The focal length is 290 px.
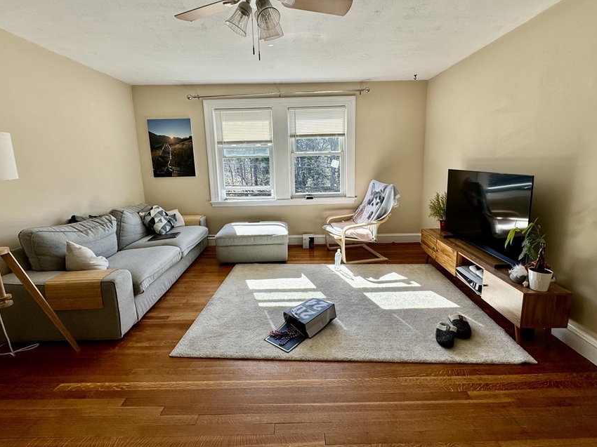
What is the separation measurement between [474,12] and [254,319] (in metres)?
2.95

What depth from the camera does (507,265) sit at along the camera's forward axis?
234 centimetres

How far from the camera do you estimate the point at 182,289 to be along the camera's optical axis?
313cm

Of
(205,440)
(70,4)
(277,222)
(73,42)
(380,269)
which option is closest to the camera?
(205,440)

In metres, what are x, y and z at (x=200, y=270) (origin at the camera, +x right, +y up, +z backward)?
(-1.22, -0.58, -3.65)

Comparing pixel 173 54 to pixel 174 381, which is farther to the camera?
pixel 173 54

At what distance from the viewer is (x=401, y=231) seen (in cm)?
456

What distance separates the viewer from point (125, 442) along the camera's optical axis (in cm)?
148

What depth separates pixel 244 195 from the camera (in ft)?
14.9

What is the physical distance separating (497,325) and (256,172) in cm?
346

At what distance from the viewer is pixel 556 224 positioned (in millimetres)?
2135

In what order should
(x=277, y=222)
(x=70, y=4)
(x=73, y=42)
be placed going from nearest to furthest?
(x=70, y=4) < (x=73, y=42) < (x=277, y=222)

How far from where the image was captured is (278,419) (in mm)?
1579

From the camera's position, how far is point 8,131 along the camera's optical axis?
232 cm

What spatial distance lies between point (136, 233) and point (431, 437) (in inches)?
134

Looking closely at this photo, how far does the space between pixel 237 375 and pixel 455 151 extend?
333 cm

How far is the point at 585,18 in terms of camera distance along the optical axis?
1.78 m

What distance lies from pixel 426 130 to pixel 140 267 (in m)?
4.03

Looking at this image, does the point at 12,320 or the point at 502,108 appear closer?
the point at 12,320

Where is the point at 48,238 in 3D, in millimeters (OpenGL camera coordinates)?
(-1998, -111, -2342)

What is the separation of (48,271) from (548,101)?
13.4 feet

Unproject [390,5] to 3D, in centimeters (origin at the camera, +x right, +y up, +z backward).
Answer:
(65, 153, -195)

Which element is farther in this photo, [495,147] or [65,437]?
[495,147]
